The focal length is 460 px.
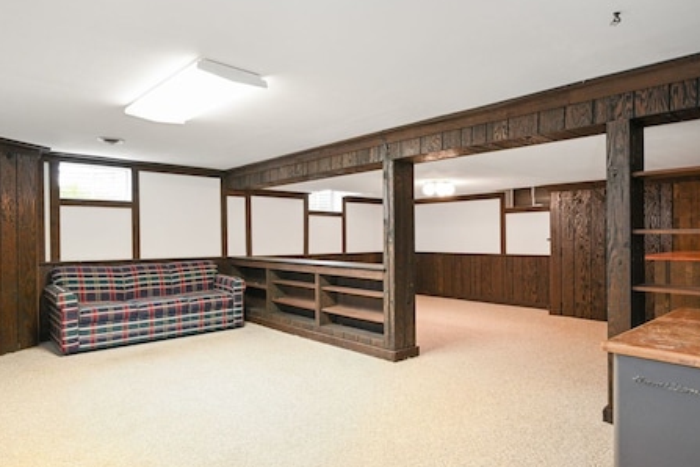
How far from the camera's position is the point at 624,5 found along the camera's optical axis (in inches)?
73.7

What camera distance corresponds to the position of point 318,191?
812 centimetres

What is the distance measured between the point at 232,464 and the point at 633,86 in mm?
2998

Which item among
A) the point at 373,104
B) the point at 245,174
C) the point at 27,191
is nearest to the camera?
the point at 373,104

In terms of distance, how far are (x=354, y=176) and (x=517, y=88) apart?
3.49 metres

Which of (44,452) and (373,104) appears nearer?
(44,452)

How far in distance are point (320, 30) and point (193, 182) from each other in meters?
4.64

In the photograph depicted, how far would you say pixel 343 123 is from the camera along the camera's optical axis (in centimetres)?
385

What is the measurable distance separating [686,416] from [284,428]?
2014mm

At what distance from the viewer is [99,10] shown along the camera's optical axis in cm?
186

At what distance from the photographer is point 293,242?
7641mm

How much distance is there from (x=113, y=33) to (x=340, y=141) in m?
2.69

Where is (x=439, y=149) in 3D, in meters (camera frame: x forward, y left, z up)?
(3.75, -0.72, 0.68)

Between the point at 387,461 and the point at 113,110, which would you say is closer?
the point at 387,461

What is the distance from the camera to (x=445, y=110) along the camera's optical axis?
11.3 ft

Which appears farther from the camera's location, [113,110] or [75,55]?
[113,110]

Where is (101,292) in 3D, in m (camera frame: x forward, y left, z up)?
(5.15, 2.80, -0.66)

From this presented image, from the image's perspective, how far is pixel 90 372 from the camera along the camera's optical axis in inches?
151

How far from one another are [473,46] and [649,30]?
0.76 m

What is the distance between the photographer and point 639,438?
1509 millimetres

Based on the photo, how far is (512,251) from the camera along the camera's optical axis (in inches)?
310

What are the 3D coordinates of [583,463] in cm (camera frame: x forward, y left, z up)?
(232, -117, -115)

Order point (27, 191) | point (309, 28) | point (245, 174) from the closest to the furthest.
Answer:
point (309, 28), point (27, 191), point (245, 174)
